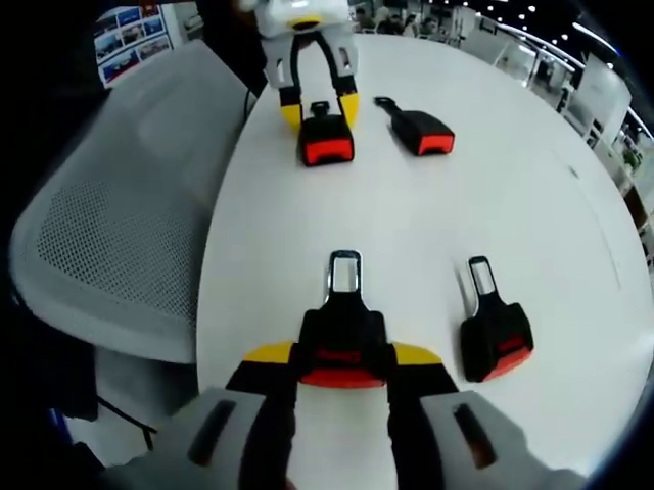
The spot at pixel [233, 272] is at a depth of 158 mm.
The image puts the spot at pixel [367, 315] at a depth of 124 mm.
Depth-wise, of the spot at pixel [327, 415] and the spot at pixel [404, 203], the nearer is the spot at pixel [327, 415].
The distance between the camera and the spot at pixel [201, 124] comes out to 214 mm.
The scene depth at the spot at pixel [384, 184] is 186 mm.
From where the picture was taken, the spot at pixel [428, 102] is about 270 mm away.
